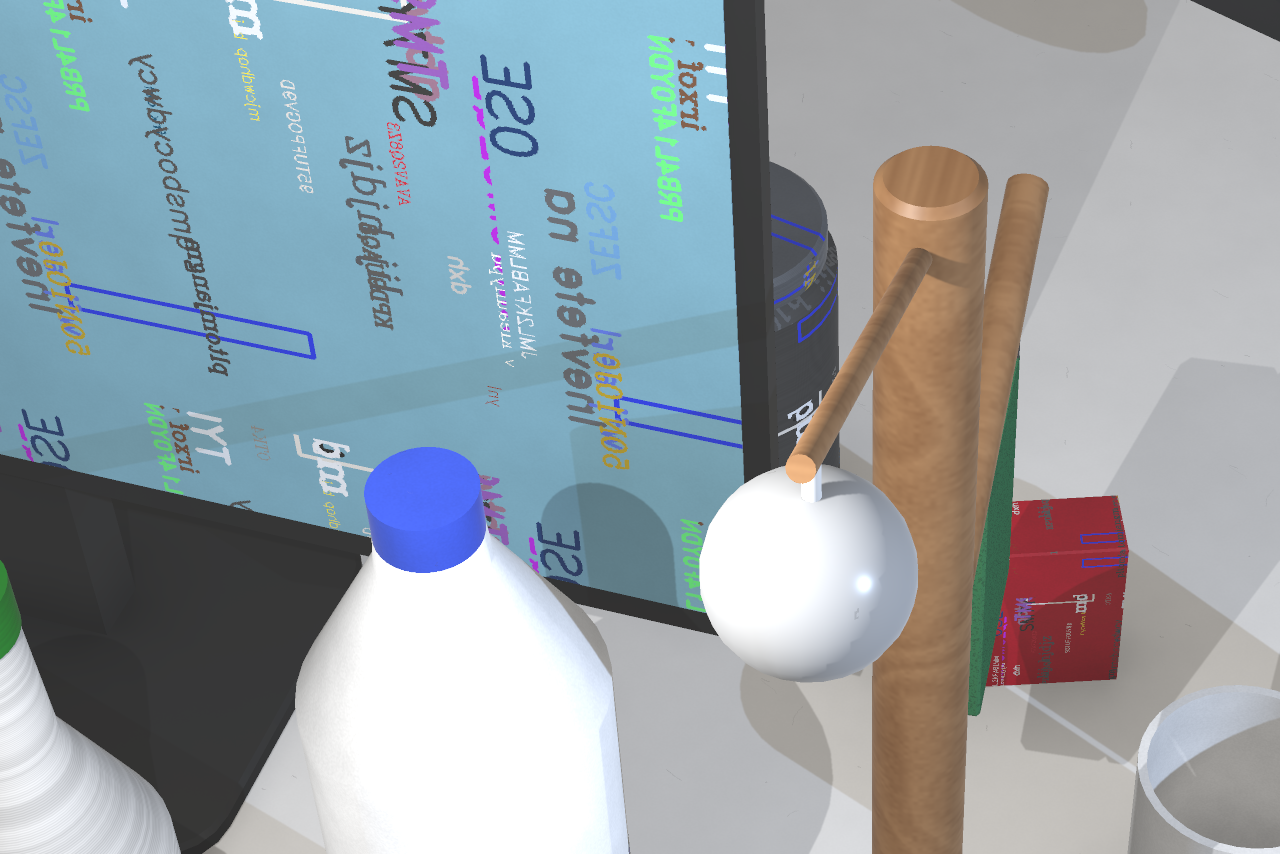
Query: What's the front-to-back distance from the ball @ (808, 575) to the spot at pixel (1149, 733), relative to the camera?
A: 0.440 meters B: 0.277 meters C: 0.699 meters D: 1.111 meters
Result: A: 0.440 meters
Query: How far away from the viewer does the spot at pixel (1079, 145) sit?
A: 0.780 meters B: 1.295 meters
Result: B: 1.295 meters
Query: Depth check: is the spot at pixel (558, 574) in front of the spot at pixel (221, 529) from the camera's point of view?
A: Yes B: No
Result: A: Yes
Query: What is the true 3D distance from the ball @ (808, 575) to the spot at pixel (232, 506)?
A: 0.535 meters B: 1.163 meters C: 0.246 meters D: 2.531 meters
Result: A: 0.535 meters
Query: Looking at this photo, what's the depth of the spot at pixel (232, 506)?
A: 0.671 meters B: 0.449 meters C: 1.001 meters D: 1.495 meters
Result: C: 1.001 meters
Query: distance from camera to the spot at pixel (276, 717)?
A: 0.720 meters B: 1.069 meters C: 0.486 meters
Result: B: 1.069 meters
Query: I want to know how far the spot at pixel (99, 592) is from the camera.
A: 2.365 meters B: 1.605 meters C: 1.089 meters
Result: C: 1.089 meters
Query: Between the spot at pixel (1079, 145) and the spot at pixel (276, 717), how far is it?
A: 0.471 meters B: 1.408 meters C: 0.272 meters D: 0.814 meters
Result: A: 0.471 meters
